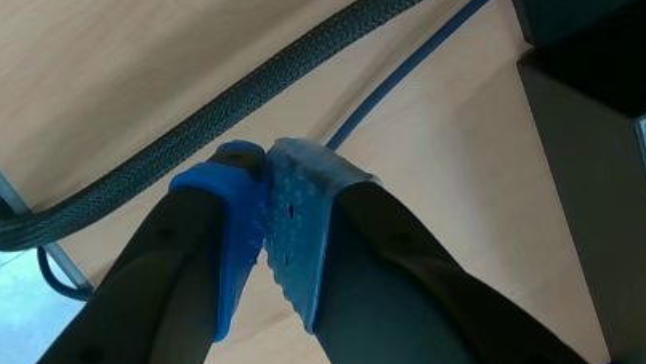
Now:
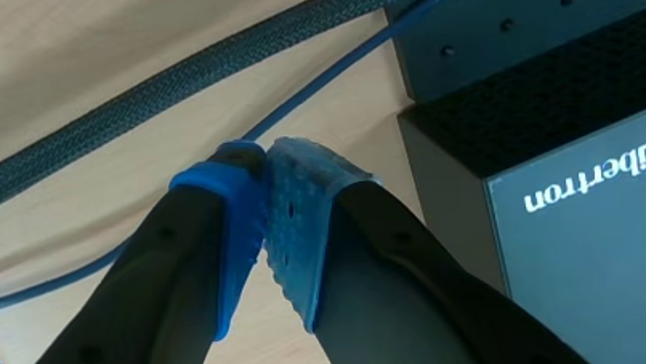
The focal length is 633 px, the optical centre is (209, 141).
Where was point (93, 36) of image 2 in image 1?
[210, 19]
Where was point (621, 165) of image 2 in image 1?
out of view
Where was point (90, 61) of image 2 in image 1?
[208, 45]
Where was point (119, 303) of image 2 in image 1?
on the gripper
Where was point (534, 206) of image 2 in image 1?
out of view
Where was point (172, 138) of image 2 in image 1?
[293, 111]
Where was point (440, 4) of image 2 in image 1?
out of view
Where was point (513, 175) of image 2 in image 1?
out of view
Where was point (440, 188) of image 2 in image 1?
[572, 132]
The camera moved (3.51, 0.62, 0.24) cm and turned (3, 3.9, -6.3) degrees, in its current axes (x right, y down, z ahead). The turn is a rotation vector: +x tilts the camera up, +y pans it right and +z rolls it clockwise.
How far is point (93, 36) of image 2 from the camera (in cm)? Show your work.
Match in image 1: (210, 19)
Lens distortion: small
Without the rotation = (210, 19) rotated by (-3, -3.9, 6.3) degrees = (179, 51)
Shift in x = 179 - 93 = 86 px
Pixels from centre = 179 - 209 = -30 px
Depth = (focal length × move right - pixels from centre × move ahead) / shift = (633 × 3.51 - (-30) × 0.24) / 86 = (2221.83 - (-7.2)) / 86 = 2229.03 / 86 = 25.9 cm
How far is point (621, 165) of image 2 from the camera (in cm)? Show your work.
Match in image 1: out of view, so can't triangulate
Depth ≈ 23.7 cm
